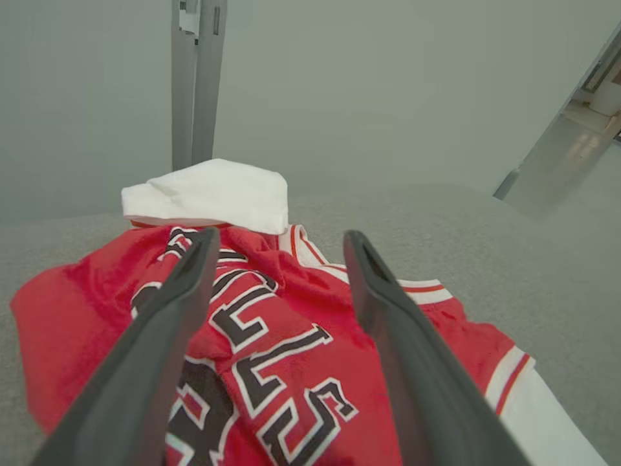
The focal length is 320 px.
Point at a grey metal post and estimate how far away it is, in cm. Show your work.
Location: (197, 83)
Opposite edges: (171, 85), (218, 85)
Size in the image = 218 - 171 = 47 px
True size ~ 7.6 cm
Depth = focal length * true size / size in the image = 320 * 7.6 / 47 = 51.7 cm
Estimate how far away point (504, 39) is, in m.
0.653
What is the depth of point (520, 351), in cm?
21.7
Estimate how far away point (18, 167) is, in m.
0.467
